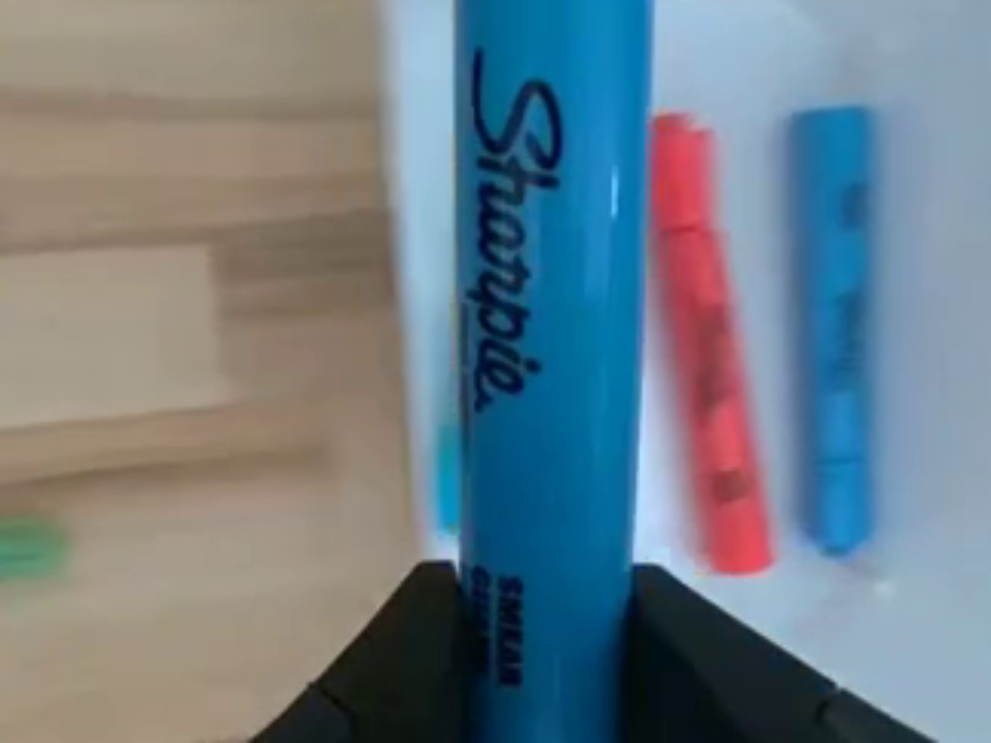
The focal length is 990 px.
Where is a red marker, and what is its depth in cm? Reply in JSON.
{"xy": [738, 539], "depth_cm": 26.6}
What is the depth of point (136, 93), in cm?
24.0
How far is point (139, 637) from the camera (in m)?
0.263
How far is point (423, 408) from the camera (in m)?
0.259
